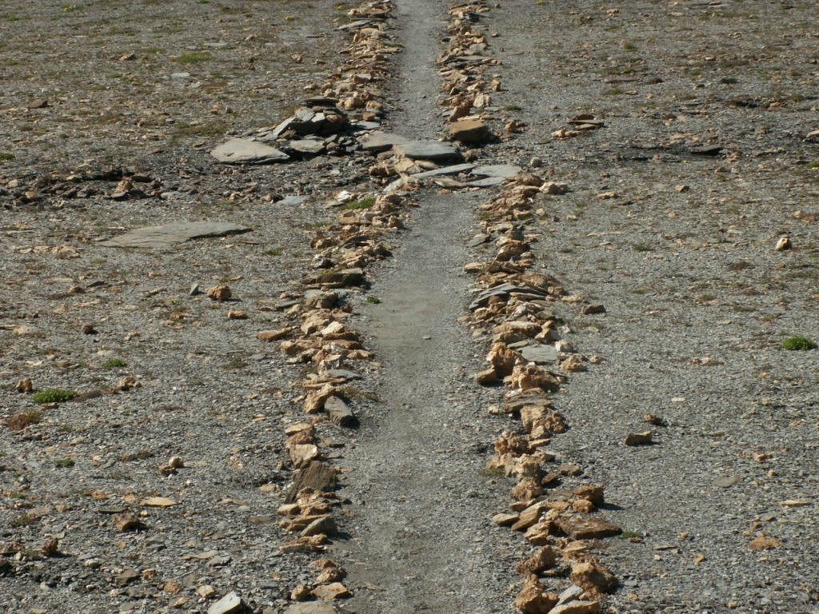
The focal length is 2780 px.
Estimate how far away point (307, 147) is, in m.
25.835
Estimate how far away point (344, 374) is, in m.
17.024
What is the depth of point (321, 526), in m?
13.864
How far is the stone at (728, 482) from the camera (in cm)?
1481.9
